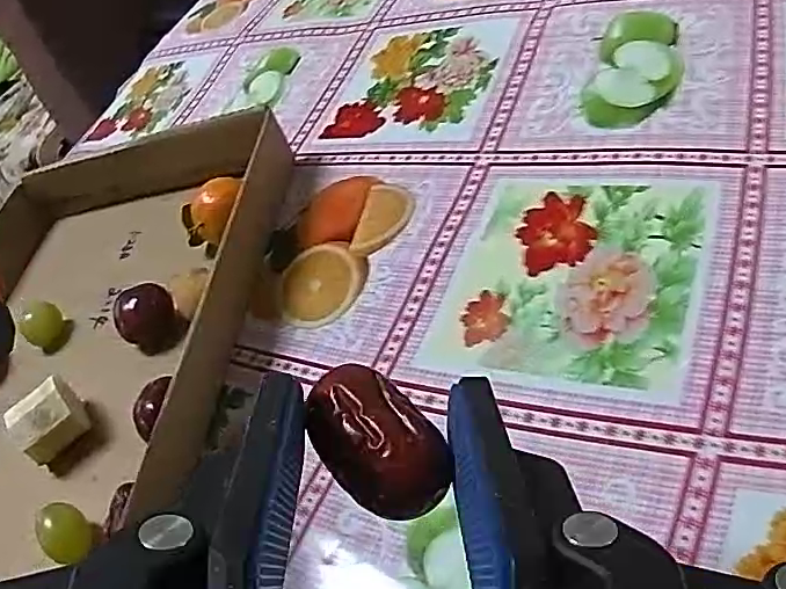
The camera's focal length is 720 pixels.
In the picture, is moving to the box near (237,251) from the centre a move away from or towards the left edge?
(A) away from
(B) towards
(B) towards
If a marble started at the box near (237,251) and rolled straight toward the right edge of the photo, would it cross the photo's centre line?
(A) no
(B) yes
(B) yes
